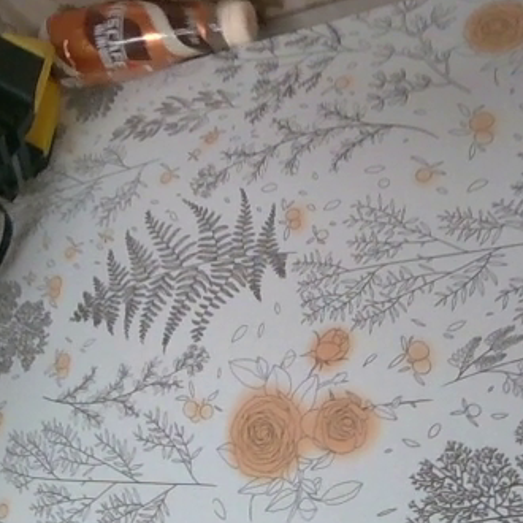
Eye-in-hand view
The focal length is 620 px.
Input: Euclidean distance, fingertips → the brownish bottle at (x=110, y=43)? Roughly is fine. Answer in a sentence.
Output: The gap is 401 mm.
Input: How far are you from the white cap at (x=236, y=15)? Measure from the fingertips. Roughly is fine. Tell me briefly.
Output: Around 402 mm to the white cap at (x=236, y=15).
